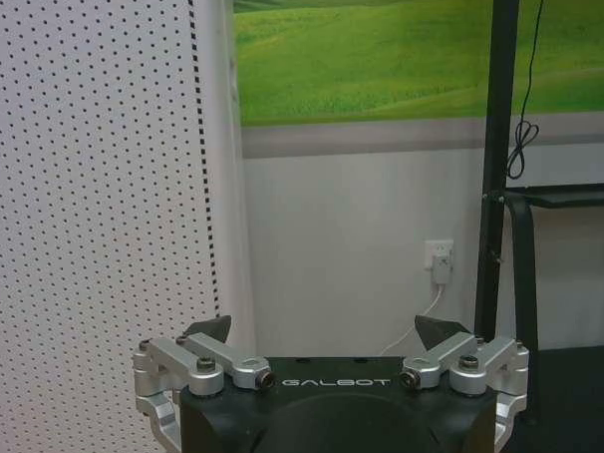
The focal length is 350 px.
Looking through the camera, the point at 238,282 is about 508 millimetres away.
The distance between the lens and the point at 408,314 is 931 millimetres.
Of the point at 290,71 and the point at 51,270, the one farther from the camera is the point at 290,71.
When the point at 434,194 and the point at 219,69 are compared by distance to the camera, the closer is the point at 219,69.
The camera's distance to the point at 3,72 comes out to 385 millimetres.
